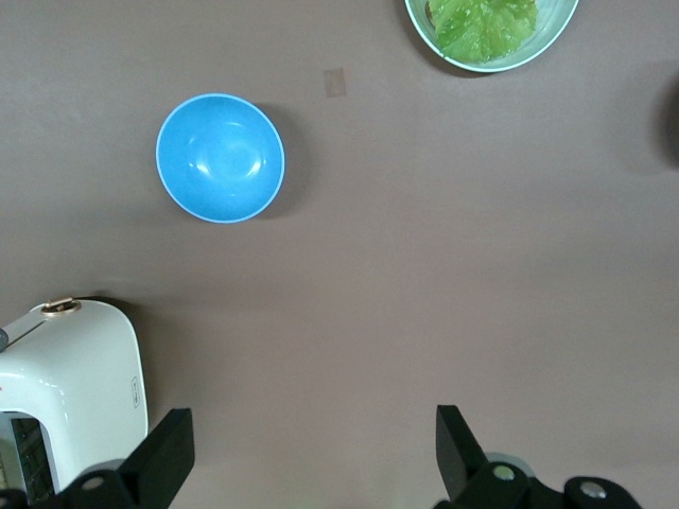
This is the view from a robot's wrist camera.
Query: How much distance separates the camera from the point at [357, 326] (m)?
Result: 0.553 metres
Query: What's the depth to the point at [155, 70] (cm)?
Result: 45.5 centimetres
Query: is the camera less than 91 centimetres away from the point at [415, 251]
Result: yes
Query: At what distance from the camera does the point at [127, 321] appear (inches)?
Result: 20.2 inches
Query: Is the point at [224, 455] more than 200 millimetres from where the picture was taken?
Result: yes
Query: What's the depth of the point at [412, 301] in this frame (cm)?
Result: 54.8 centimetres
